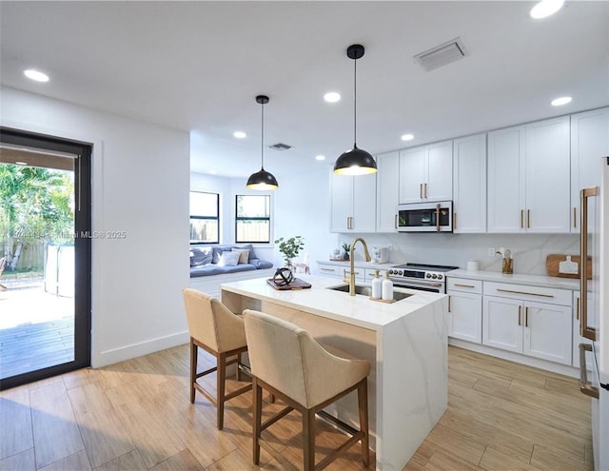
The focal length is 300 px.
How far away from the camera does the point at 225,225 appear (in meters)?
7.08

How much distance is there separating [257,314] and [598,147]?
11.7ft

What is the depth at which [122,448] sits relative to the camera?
189 cm

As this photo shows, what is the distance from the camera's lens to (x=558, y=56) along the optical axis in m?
2.05

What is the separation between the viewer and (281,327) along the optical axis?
148 cm

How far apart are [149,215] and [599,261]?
371cm

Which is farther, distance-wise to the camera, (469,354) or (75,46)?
(469,354)

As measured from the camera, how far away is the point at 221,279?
5.76m

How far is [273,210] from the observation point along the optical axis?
7.00 metres

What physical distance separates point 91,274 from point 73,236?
42 cm

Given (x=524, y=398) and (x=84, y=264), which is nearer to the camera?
(x=524, y=398)

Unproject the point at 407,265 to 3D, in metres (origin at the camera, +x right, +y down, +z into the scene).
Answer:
(1.48, 0.44, 4.25)

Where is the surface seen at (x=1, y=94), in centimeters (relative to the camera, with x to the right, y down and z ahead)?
(-254, -118, 248)

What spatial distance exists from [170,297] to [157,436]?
178 cm

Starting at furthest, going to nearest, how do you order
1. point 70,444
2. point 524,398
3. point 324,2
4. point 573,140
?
1. point 573,140
2. point 524,398
3. point 70,444
4. point 324,2

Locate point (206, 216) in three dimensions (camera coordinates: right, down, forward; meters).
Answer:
(-2.27, -0.44, 6.82)

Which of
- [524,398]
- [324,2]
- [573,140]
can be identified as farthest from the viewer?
[573,140]

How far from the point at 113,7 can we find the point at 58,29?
1.57 feet

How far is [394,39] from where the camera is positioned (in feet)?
6.22

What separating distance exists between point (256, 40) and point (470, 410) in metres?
3.09

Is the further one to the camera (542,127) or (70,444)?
(542,127)

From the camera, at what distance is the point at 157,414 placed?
7.36 ft

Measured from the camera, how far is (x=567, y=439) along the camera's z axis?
78.2 inches
